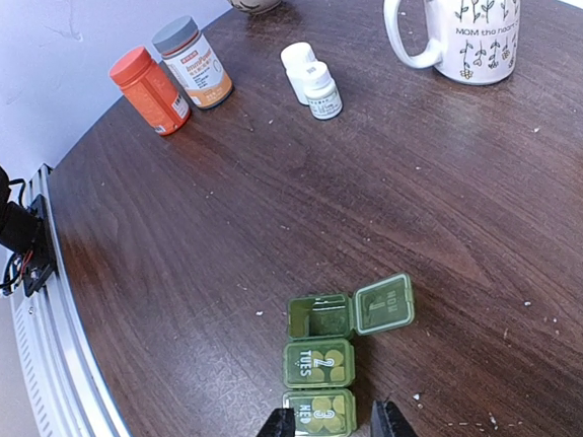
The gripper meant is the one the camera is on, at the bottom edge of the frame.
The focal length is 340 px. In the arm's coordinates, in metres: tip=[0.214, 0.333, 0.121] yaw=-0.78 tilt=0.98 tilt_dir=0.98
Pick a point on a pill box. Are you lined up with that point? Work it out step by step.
Pill box: at (324, 414)
Where the gripper would land if lowered straight down: (383, 417)
Error right in the picture ≈ -0.028 m
Error up in the picture ≈ 0.003 m
Picture right, in the arm's axes = (cos(yaw), sin(yaw)) = (cos(-0.78), sin(-0.78)) = (0.711, -0.703)
Picture up, in the arm's axes = (-sin(yaw), cos(yaw)) = (0.703, 0.711)
Move = error right · picture right + error up · picture up = -0.028 · (0.711, -0.703) + 0.003 · (0.703, 0.711) = (-0.018, 0.022) m
Goal = tip + move = (0.214, 0.333) + (-0.018, 0.022) = (0.196, 0.355) m
Length of the move = √((-0.018)² + 0.022²) = 0.028 m
Lined up (within 0.02 m)? 0.028 ≥ 0.02, so no
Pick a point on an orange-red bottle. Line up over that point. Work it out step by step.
Orange-red bottle: at (144, 84)
Where the gripper would land if lowered straight down: (383, 417)
Error right in the picture ≈ -0.213 m
Error up in the picture ≈ 0.306 m
Picture right, in the arm's axes = (cos(yaw), sin(yaw)) = (cos(-0.78), sin(-0.78)) = (0.711, -0.703)
Picture up, in the arm's axes = (-sin(yaw), cos(yaw)) = (0.703, 0.711)
Move = error right · picture right + error up · picture up = -0.213 · (0.711, -0.703) + 0.306 · (0.703, 0.711) = (0.064, 0.367) m
Goal = tip + move = (0.214, 0.333) + (0.064, 0.367) = (0.278, 0.700) m
Length of the move = √(0.064² + 0.367²) = 0.373 m
Lined up to begin with (within 0.02 m)? 0.373 ≥ 0.02, so no
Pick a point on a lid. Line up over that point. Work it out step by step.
Lid: at (177, 31)
Where the gripper would land if lowered straight down: (383, 417)
Error right in the picture ≈ -0.154 m
Error up in the picture ≈ 0.330 m
Picture right, in the arm's axes = (cos(yaw), sin(yaw)) = (cos(-0.78), sin(-0.78)) = (0.711, -0.703)
Picture up, in the arm's axes = (-sin(yaw), cos(yaw)) = (0.703, 0.711)
Move = error right · picture right + error up · picture up = -0.154 · (0.711, -0.703) + 0.330 · (0.703, 0.711) = (0.122, 0.343) m
Goal = tip + move = (0.214, 0.333) + (0.122, 0.343) = (0.336, 0.676) m
Length of the move = √(0.122² + 0.343²) = 0.364 m
Lined up to begin with (within 0.02 m)? 0.364 ≥ 0.02, so no
